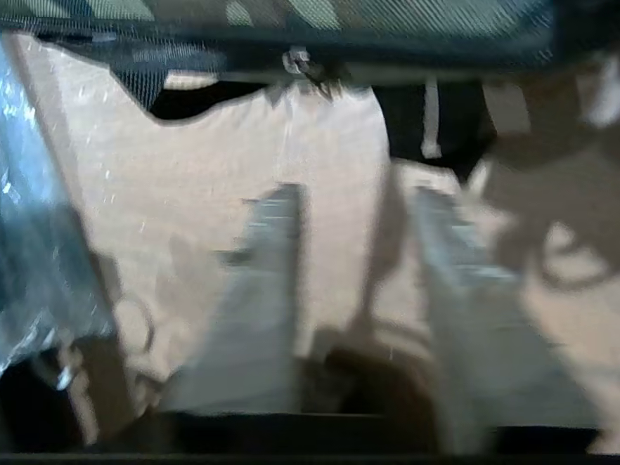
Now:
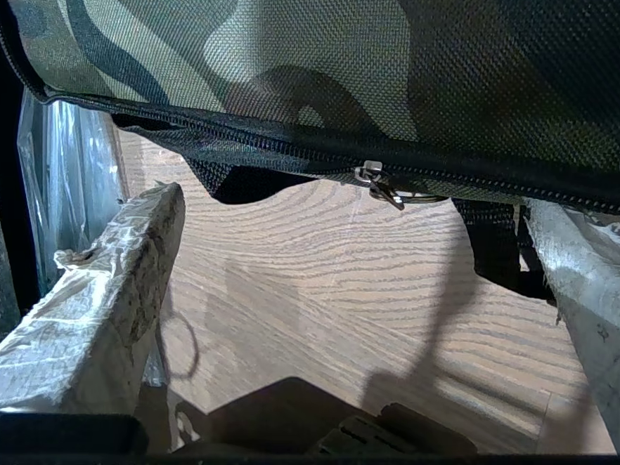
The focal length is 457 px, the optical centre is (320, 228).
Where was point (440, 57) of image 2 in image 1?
out of view
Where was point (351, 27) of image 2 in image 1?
out of view
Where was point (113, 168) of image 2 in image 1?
[29, 114]
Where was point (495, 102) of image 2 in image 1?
out of view
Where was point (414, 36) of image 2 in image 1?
out of view
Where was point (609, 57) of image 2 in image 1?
out of view
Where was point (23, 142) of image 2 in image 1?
out of view
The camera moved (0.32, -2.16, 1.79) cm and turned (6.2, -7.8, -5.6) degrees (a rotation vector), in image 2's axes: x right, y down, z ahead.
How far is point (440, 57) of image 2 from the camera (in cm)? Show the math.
In image 1: out of view, so can't triangulate
Estimated depth ≈ 11.3 cm
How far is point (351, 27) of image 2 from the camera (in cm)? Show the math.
In image 1: out of view, so can't triangulate
Estimated depth ≈ 12.3 cm
